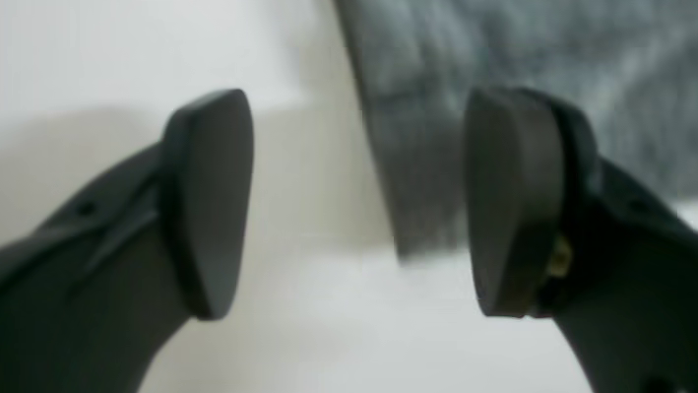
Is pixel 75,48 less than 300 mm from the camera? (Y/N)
Y

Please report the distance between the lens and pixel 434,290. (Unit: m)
approximately 0.152 m

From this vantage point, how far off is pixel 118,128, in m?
approximately 0.158 m

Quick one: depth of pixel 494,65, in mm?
approximately 134 mm

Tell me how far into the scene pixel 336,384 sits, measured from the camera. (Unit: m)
approximately 0.164 m

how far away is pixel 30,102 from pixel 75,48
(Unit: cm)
approximately 2.3 cm

